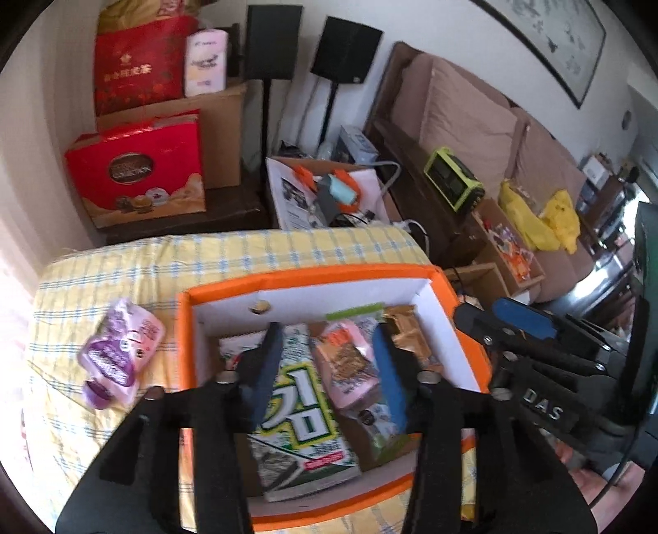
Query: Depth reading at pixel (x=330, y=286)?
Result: 231 mm
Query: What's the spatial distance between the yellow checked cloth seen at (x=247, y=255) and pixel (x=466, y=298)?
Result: 476 mm
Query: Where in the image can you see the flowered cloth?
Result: I don't see a flowered cloth.
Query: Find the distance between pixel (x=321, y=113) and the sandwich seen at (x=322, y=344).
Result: The camera can't see the sandwich from here.
